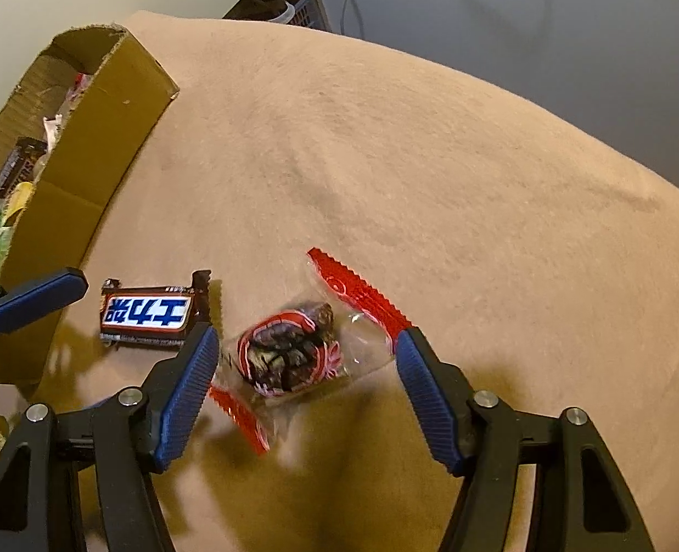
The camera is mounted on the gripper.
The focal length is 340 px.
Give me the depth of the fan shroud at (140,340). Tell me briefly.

I can't answer that: there isn't a fan shroud in the photo.

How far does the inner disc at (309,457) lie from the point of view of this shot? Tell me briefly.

There isn't an inner disc in this view.

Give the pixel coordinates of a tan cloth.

(439,161)

